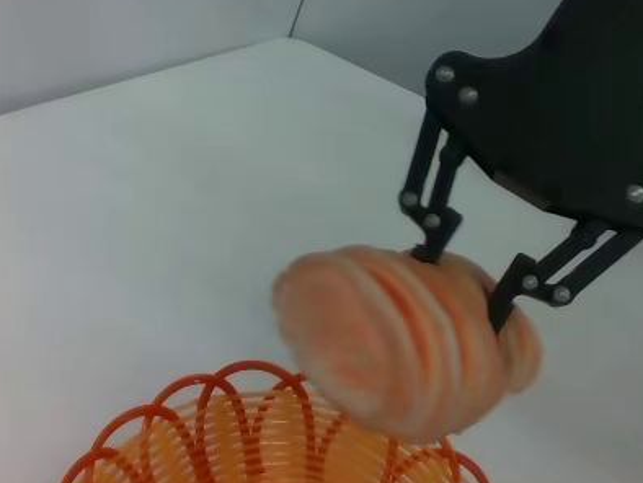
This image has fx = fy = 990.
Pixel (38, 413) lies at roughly 39 cm from the camera.
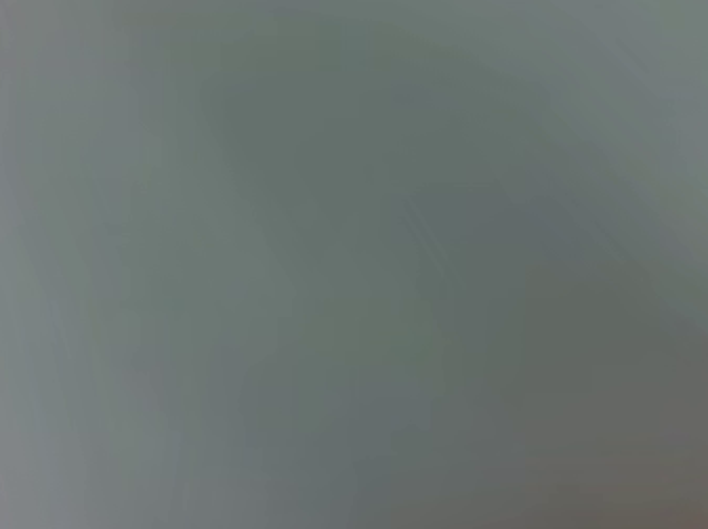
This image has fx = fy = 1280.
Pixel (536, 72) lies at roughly 28 cm from the camera.
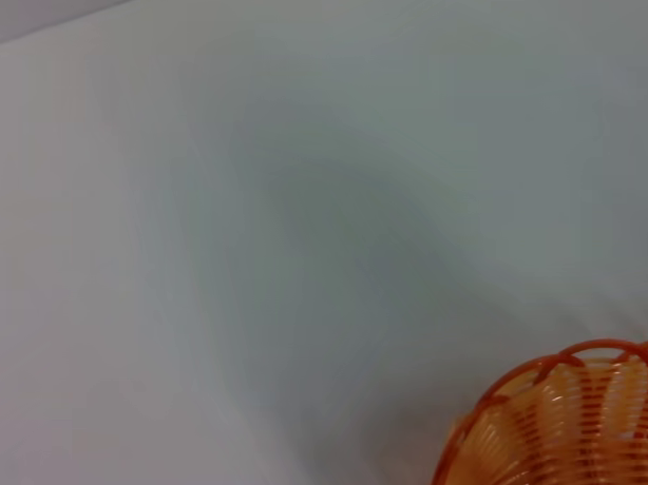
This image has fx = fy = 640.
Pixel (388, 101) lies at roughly 33 cm from the camera.
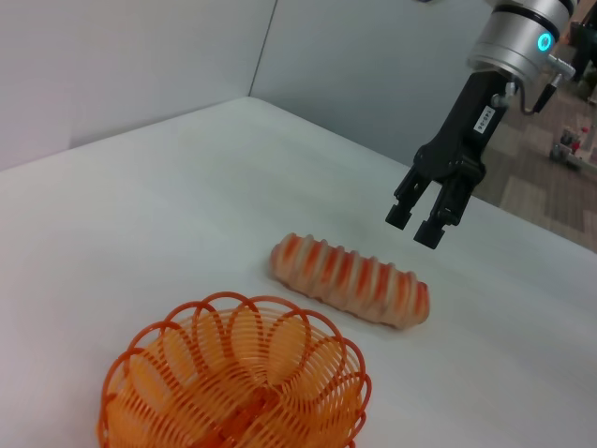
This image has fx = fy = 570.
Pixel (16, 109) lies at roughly 48 cm from the camera.
